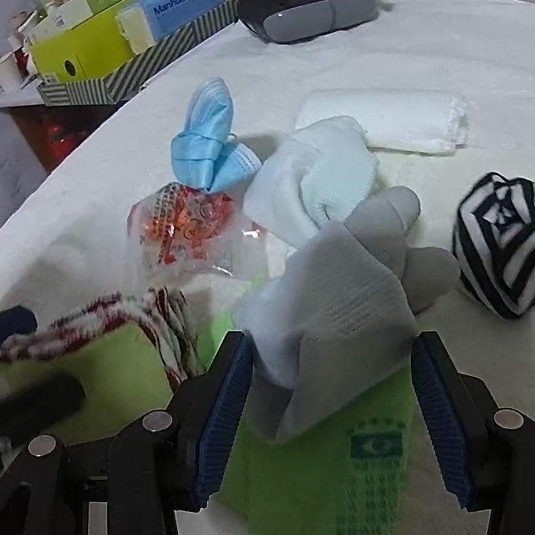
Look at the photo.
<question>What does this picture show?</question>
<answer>A black two-jawed gripper is over a white surface scattered with bunched-up fabric items, a crumpled blue face mask and a clear plastic package.</answer>
<question>How much does the grey sock at [337, 313] measure along its longest side? No need to be exact.</question>
<answer>roughly 0.07 m</answer>
<question>What's the range from the camera to the grey sock at [337, 313]? No need to be exact.</question>
<answer>roughly 0.11 m</answer>
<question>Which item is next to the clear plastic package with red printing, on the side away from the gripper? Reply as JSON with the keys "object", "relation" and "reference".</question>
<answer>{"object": "crumpled blue face mask", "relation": "next to", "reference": "clear plastic package with red printing"}</answer>
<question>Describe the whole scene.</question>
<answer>A gripper with two dark, ridged jaws reaches over a white-covered surface, with a bundled grey fabric item between the jaws and green material below it. Around it are a crumpled blue face mask, a clear package with red printing, white cloth items, and a black-and-white striped bundle. At the back, there is a dark object on the white surface and a striped box holding colourful packages off to the left.</answer>
<question>Would the grey sock at [337, 313] make it through a 0.035 m-wide passage? True or false?</question>
<answer>false</answer>
